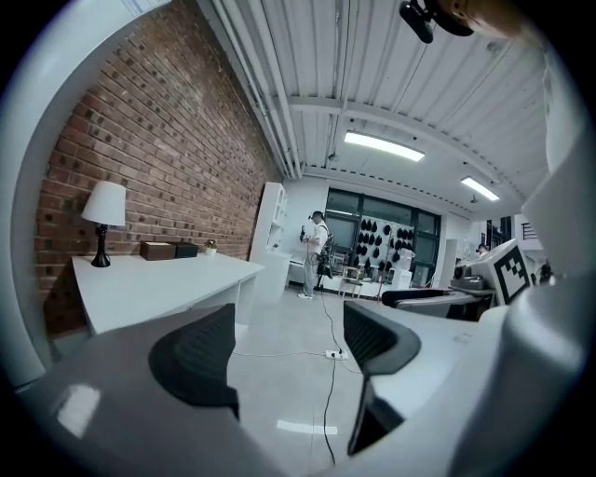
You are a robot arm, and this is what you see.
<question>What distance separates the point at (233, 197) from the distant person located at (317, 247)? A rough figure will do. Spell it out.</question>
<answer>One hundred sixty-five centimetres</answer>
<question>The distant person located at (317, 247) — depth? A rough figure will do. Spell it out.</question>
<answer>Two hundred fifty-four centimetres</answer>
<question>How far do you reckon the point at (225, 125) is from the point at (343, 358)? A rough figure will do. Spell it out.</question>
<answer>Two hundred forty-nine centimetres</answer>
